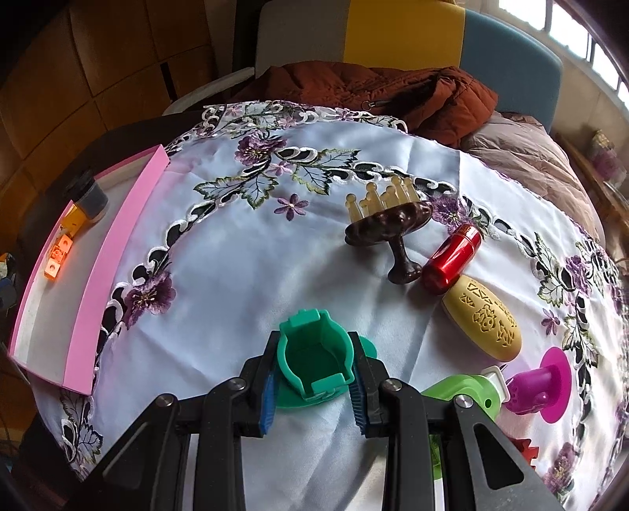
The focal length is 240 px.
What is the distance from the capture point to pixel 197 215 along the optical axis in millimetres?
208

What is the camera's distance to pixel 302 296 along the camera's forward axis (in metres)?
0.16

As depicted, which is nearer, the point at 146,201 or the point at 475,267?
the point at 475,267

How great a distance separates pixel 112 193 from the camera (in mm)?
244

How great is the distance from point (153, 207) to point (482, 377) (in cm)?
31.8

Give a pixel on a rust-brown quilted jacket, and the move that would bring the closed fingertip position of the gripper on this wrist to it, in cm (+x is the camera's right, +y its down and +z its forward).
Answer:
(377, 90), offset (14.5, -45.4, 28.8)

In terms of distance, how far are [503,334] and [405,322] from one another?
70 mm

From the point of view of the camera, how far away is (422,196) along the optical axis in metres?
0.21

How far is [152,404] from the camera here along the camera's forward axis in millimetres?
61

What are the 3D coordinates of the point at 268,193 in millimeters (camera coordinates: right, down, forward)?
(-40, -73, 207)

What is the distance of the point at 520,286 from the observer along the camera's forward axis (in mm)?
158

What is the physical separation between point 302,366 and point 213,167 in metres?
0.24

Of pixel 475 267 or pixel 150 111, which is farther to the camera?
pixel 150 111

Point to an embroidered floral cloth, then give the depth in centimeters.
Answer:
(314, 244), 17.9 centimeters

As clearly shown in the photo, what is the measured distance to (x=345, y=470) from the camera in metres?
0.10

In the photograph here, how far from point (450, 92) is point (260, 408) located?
0.60m

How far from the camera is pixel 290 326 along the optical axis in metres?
0.09

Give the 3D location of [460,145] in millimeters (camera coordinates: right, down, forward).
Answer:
(311, -272, 385)

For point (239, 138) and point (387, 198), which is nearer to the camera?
point (387, 198)
